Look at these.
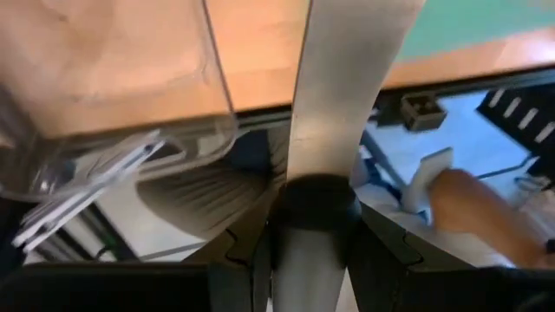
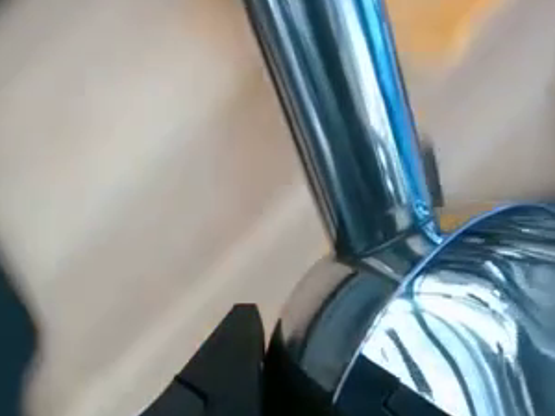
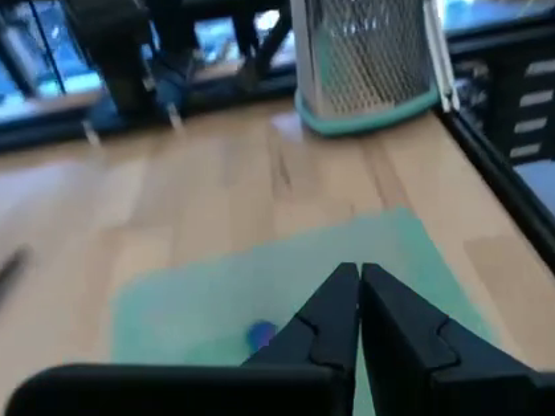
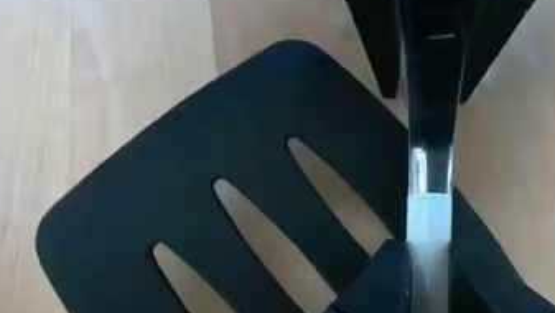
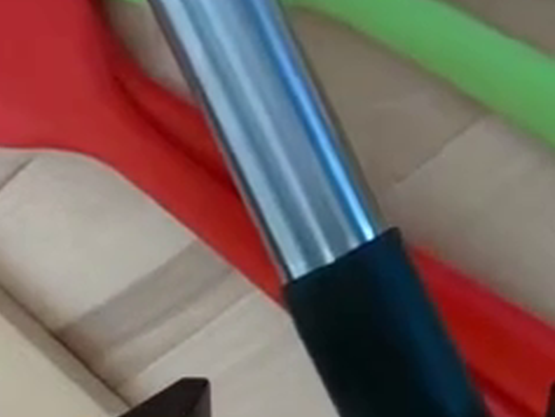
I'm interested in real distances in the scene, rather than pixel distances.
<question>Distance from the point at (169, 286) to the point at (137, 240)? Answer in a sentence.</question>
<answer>I get 1.2 centimetres.</answer>
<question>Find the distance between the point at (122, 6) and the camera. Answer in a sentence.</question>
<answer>It's roughly 14.1 centimetres from the lens.</answer>
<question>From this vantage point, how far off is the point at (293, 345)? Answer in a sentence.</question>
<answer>It's roughly 15.4 centimetres from the lens.</answer>
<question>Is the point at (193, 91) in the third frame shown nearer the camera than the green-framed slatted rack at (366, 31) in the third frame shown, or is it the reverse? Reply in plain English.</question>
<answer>The green-framed slatted rack at (366, 31) in the third frame shown, it seems.</answer>
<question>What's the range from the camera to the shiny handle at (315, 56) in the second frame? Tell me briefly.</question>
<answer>Depth: 8.1 centimetres.</answer>
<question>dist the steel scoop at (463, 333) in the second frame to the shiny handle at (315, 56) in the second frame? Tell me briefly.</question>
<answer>Somewhere around 5.5 centimetres.</answer>
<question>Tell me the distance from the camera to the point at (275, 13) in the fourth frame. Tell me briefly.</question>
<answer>Estimated at 16.8 centimetres.</answer>
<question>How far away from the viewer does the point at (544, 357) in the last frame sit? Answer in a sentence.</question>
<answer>It's roughly 13.6 centimetres from the lens.</answer>
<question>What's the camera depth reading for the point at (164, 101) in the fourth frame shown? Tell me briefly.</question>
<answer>Roughly 16.7 centimetres from the viewpoint.</answer>
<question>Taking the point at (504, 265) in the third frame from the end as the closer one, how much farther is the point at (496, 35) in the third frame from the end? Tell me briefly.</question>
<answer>by 24.8 centimetres</answer>
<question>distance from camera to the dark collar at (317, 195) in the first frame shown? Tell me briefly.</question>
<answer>Roughly 8.7 centimetres from the viewpoint.</answer>
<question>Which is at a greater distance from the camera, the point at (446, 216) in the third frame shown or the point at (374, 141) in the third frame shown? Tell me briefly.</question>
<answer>Probably the point at (374, 141) in the third frame shown.</answer>
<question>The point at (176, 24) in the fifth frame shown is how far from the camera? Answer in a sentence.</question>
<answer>It's 11.1 centimetres away.</answer>
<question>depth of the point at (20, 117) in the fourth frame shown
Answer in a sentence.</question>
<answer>The depth is 17.8 centimetres.</answer>
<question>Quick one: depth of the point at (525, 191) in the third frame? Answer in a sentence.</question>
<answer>I'd estimate 34.4 centimetres.</answer>
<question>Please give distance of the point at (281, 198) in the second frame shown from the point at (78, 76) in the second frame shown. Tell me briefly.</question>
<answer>Close to 10.0 centimetres.</answer>
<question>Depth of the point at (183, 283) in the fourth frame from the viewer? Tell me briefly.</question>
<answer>Looks like 14.2 centimetres.</answer>
